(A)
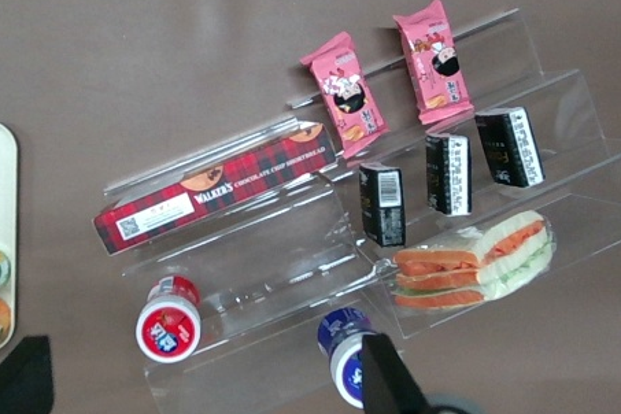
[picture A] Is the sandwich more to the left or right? right
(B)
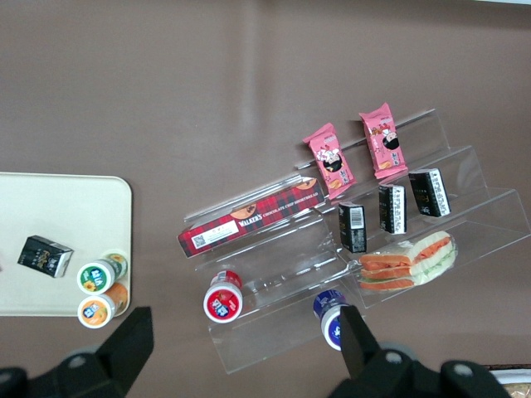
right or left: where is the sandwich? right
